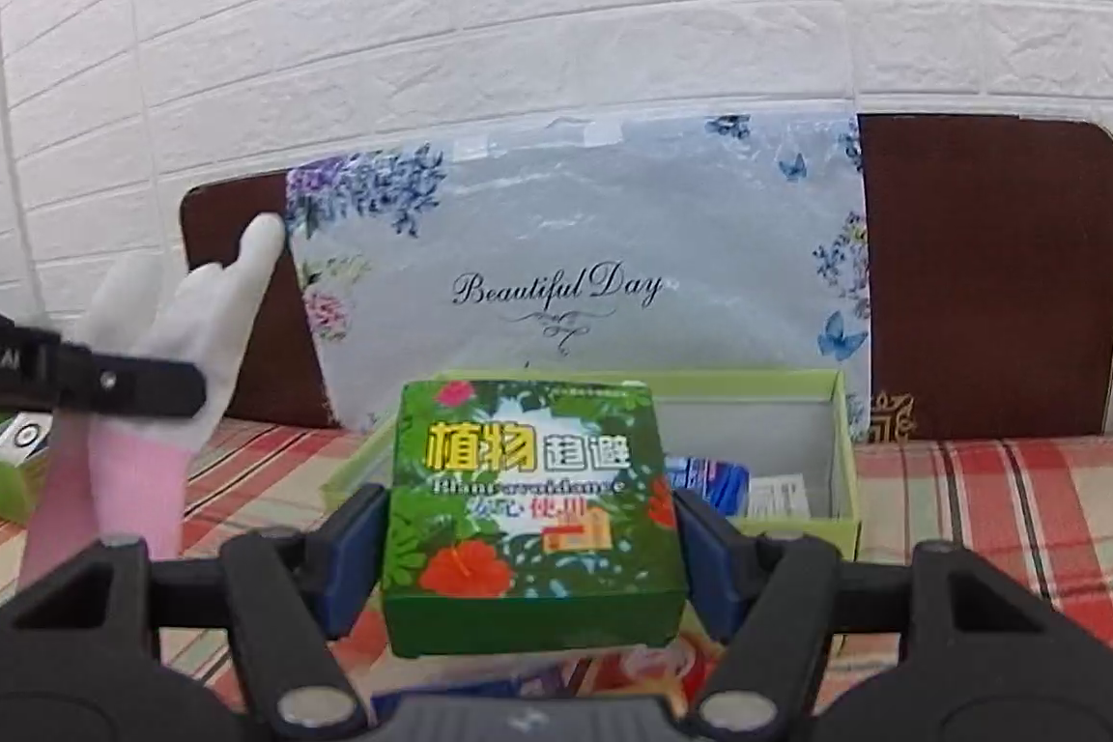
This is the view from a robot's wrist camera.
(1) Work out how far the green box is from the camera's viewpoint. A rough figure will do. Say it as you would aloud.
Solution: One hundred twenty-four millimetres.
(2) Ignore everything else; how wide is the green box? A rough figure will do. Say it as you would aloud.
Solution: Fifty-two millimetres.
